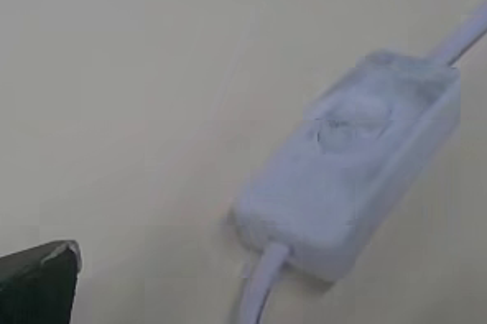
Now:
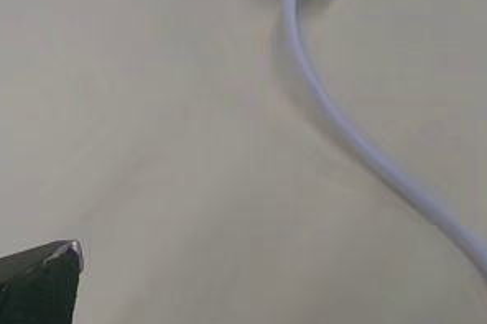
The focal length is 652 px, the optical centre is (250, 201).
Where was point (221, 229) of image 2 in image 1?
[447, 190]
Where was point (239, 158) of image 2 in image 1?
[463, 111]
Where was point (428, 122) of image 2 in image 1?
out of view
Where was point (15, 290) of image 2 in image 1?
on the gripper
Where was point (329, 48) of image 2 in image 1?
out of view
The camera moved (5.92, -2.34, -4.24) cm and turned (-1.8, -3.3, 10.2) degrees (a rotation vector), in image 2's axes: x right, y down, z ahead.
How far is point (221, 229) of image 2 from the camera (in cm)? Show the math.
Same point in image 1: (447, 190)
Lens distortion: small
With the camera's turn undone = (447, 190) rotated by (1.8, 3.3, -10.2) degrees = (482, 130)
Parallax in x = 482 − 221 = 261 px
Pixels from centre = 482 − 250 = 232 px
Depth = (focal length × move right − pixels from centre × move ahead) ÷ parallax = (652 × 5.92 − 232 × (-4.24)) ÷ 261 = (3859.84 − (-983.68)) ÷ 261 = 4843.52 ÷ 261 = 18.6 cm
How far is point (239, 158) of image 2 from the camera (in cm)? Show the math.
Same point in image 1: (463, 111)
Lens distortion: small
With the camera's turn undone = (463, 111) rotated by (1.8, 3.3, -10.2) degrees = (485, 47)
Parallax in x = 485 − 239 = 246 px
Pixels from centre = 485 − 250 = 235 px
Depth = (focal length × move right − pixels from centre × move ahead) ÷ parallax = (652 × 5.92 − 235 × (-4.24)) ÷ 246 = (3859.84 − (-996.4)) ÷ 246 = 4856.24 ÷ 246 = 19.7 cm
